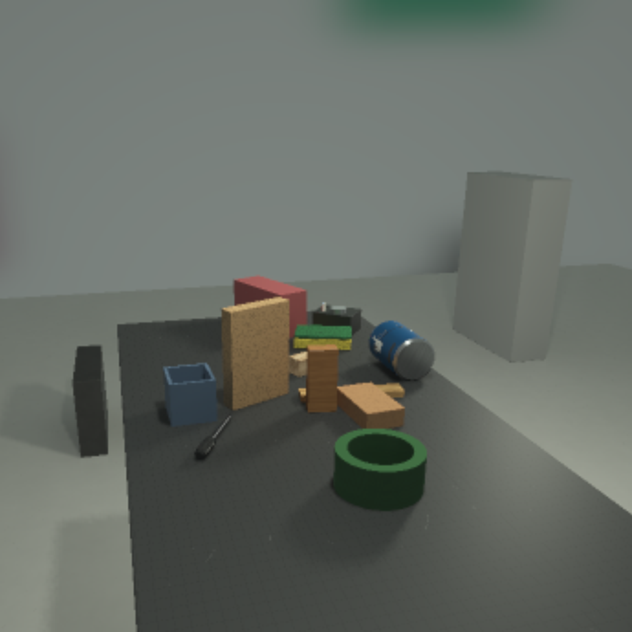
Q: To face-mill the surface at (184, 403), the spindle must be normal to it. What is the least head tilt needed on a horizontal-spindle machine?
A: ~0 degrees
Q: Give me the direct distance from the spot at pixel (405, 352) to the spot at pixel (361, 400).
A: ~16.1cm
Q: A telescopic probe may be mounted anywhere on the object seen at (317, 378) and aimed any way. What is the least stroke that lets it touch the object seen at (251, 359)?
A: ~5.5cm
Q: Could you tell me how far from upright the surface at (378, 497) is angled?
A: ~0 degrees
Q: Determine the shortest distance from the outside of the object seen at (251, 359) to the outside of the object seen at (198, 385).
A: ~2.0cm
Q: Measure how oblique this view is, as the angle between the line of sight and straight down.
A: ~74 degrees
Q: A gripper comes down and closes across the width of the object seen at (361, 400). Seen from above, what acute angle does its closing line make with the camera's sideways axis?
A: ~23 degrees
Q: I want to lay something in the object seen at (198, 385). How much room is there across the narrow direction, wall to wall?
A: ~5.5cm
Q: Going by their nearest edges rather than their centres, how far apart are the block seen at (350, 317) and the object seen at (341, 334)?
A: ~1.3cm
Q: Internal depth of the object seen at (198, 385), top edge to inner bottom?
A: ~5.8cm
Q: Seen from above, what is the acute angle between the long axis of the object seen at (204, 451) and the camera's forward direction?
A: ~11 degrees
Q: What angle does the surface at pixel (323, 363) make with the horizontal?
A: ~90 degrees
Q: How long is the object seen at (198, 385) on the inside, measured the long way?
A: ~6.2cm
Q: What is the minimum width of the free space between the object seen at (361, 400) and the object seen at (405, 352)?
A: ~7.8cm
